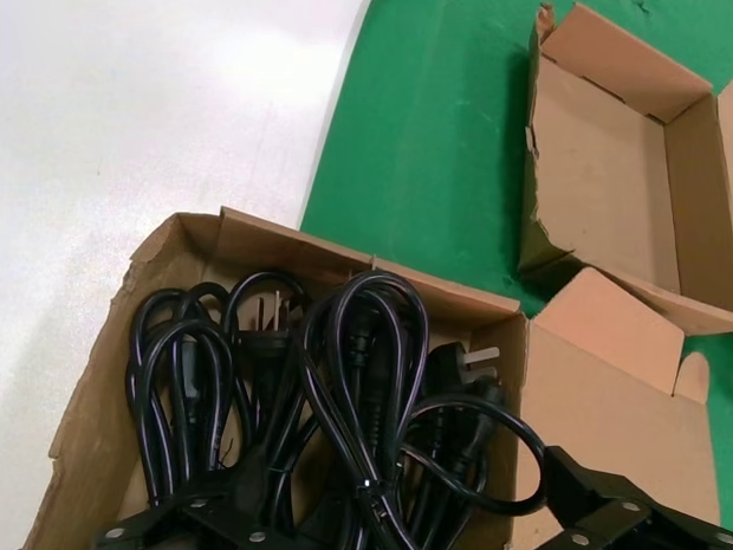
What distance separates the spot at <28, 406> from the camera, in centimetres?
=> 22.2 cm, roughly.
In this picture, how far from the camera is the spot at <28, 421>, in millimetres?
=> 220 mm.
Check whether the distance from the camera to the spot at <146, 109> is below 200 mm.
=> No
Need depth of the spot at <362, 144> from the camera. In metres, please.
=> That's 0.338 m.
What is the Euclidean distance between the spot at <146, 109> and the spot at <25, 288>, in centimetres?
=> Looks like 12.7 cm.
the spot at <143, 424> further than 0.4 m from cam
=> No
